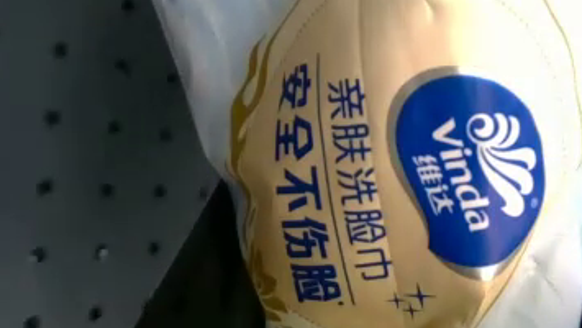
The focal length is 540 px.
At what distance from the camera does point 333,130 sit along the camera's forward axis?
0.07 m

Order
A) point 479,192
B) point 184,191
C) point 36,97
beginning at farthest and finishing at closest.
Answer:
point 184,191 > point 36,97 > point 479,192

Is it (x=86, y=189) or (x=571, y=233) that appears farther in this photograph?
(x=86, y=189)

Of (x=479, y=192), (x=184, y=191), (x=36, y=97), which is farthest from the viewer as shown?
(x=184, y=191)

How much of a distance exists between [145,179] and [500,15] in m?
0.21

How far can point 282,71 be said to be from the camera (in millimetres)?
72

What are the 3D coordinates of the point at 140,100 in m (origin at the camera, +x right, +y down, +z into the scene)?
(-0.066, -0.027, 0.246)

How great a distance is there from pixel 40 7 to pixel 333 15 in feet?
0.59

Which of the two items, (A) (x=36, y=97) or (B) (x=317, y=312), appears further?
(A) (x=36, y=97)

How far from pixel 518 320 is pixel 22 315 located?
0.20 m

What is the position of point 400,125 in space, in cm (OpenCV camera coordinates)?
(1.3, -0.5, 6.6)

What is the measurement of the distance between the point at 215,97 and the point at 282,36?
1.4cm

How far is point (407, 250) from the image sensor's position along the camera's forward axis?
6.8 cm

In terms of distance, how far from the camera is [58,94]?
0.22 metres

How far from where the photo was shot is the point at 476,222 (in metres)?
0.07

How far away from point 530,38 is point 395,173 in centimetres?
2.3

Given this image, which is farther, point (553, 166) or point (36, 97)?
point (36, 97)

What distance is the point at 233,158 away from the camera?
7.8cm

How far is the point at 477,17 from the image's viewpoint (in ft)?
0.21

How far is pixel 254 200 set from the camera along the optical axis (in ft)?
0.25

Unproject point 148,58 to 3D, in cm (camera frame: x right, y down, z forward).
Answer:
(-6.3, -4.6, 24.8)

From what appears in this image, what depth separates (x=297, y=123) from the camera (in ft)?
0.23

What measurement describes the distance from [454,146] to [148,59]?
0.676ft
